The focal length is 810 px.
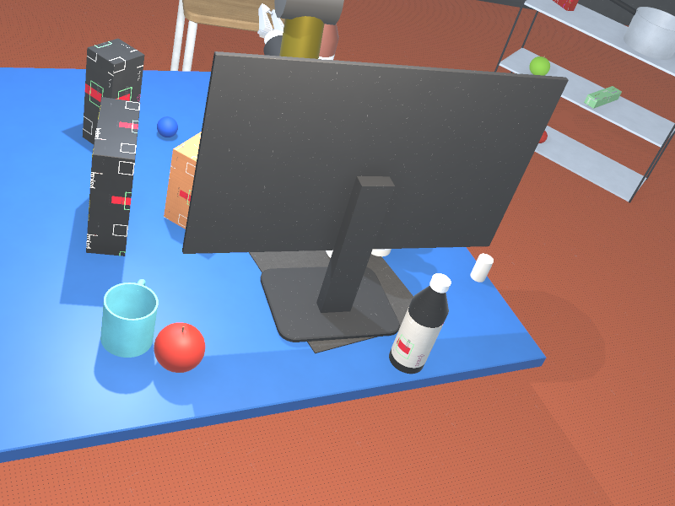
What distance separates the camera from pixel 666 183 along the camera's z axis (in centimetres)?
345.5

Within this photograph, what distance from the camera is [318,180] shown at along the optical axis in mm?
1204

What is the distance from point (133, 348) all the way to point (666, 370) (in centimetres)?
187.8

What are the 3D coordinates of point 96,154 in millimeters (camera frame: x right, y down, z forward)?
(-368, -150, 1237)

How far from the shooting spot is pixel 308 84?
3.559 ft

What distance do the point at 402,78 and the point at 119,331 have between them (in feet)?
1.79

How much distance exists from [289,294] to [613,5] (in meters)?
4.07

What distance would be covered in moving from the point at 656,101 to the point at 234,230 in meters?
3.46

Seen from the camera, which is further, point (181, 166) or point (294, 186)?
point (181, 166)

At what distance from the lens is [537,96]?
1225 mm

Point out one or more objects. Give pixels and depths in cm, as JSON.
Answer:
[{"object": "mug", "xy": [125, 330], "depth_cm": 117.6}, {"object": "box", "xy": [112, 176], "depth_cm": 126.6}]

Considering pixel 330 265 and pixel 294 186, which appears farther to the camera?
pixel 330 265

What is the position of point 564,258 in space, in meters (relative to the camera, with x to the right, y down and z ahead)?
(0.798, 0.019, 2.843)

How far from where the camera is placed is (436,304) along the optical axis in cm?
124.6

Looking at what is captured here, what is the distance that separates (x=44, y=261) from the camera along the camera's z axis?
1323 millimetres

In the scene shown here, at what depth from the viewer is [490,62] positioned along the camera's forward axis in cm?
395.7

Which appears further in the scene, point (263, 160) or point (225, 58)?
point (263, 160)

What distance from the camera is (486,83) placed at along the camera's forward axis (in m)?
1.18
